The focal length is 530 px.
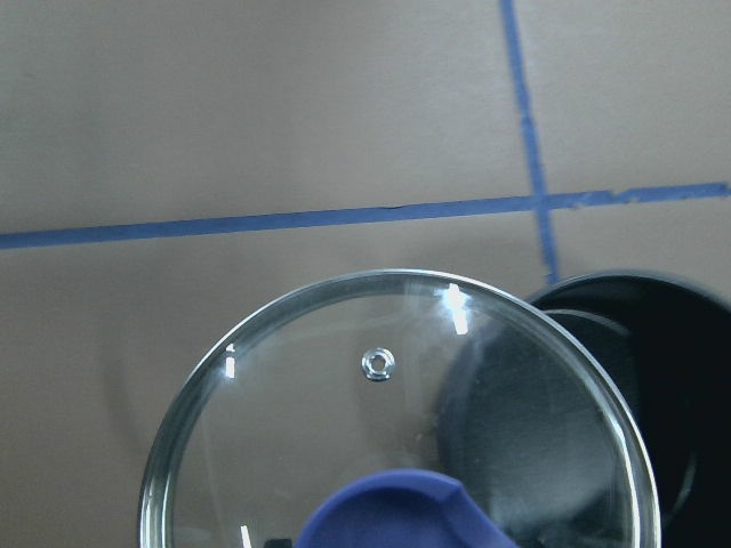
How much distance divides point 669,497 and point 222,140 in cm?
35.1

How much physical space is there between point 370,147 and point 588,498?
236 millimetres

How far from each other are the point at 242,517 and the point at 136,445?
132 millimetres

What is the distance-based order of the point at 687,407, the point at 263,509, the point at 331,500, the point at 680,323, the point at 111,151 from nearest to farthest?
the point at 331,500 → the point at 263,509 → the point at 680,323 → the point at 687,407 → the point at 111,151

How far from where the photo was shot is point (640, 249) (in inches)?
13.49

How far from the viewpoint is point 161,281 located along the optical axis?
1.083 feet

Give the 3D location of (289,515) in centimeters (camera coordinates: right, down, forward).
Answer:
(-3.1, 9.6, 21.5)

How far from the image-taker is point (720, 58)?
0.363 meters

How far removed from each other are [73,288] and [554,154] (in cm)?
31.8

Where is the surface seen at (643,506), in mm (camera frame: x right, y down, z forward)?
(109, 90, 208)

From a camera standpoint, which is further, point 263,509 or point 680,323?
point 680,323

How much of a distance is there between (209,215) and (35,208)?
0.109m

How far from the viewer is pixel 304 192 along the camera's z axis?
341mm

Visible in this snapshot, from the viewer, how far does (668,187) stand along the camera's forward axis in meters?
0.349

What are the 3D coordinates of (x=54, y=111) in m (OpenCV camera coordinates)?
(-0.202, -0.108, 0.343)

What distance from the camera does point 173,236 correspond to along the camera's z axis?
33.4cm

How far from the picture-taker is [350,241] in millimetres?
338

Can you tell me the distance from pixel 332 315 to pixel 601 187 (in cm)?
21.9

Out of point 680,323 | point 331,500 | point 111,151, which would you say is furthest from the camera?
point 111,151

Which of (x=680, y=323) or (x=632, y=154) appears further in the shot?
(x=632, y=154)

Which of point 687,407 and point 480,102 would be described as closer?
point 687,407

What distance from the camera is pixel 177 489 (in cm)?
21.5

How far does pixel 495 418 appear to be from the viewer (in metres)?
0.226
